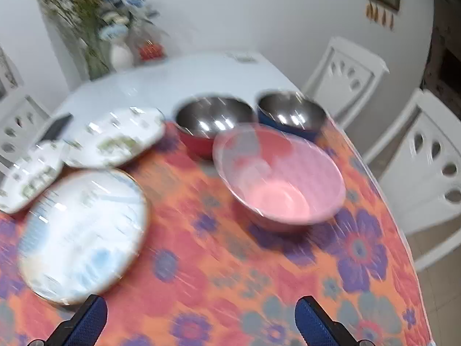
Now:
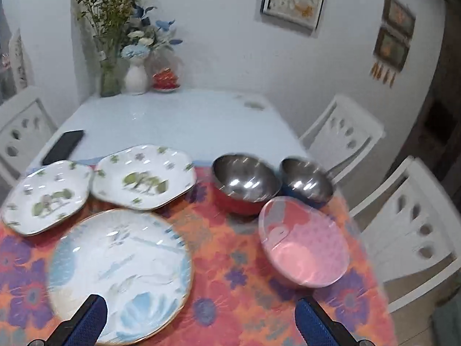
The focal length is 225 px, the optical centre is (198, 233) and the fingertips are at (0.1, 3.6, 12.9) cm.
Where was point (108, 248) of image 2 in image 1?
[75, 211]
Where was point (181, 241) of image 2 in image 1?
[142, 193]
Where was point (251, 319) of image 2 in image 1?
[221, 272]
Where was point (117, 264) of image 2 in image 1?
[81, 226]
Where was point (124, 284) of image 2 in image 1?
[86, 243]
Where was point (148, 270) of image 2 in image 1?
[109, 226]
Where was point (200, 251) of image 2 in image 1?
[165, 201]
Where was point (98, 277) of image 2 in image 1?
[64, 241]
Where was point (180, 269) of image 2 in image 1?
[139, 222]
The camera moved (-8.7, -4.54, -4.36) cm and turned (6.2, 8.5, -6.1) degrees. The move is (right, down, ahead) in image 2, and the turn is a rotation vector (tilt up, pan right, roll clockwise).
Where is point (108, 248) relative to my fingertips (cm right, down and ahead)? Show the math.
Match in image 1: (75, 211)
Lens distortion: too large to triangulate
Depth ≈ 31.5 cm
Right of the camera ≈ -13.3 cm
Down from the camera ≈ 2.1 cm
Offset = (right, down, depth) - fingertips = (-13.3, 2.1, 31.5) - (0.1, 3.6, 12.9) = (-13.4, -1.5, 18.6) cm
Between the fingers? no
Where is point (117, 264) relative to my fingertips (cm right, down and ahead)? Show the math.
Match in image 1: (81, 226)
Lens distortion: too large to triangulate
Depth ≈ 30.1 cm
Right of the camera ≈ -11.4 cm
Down from the camera ≈ 4.3 cm
Offset = (right, down, depth) - fingertips = (-11.4, 4.3, 30.1) - (0.1, 3.6, 12.9) = (-11.5, 0.7, 17.2) cm
Between the fingers? no
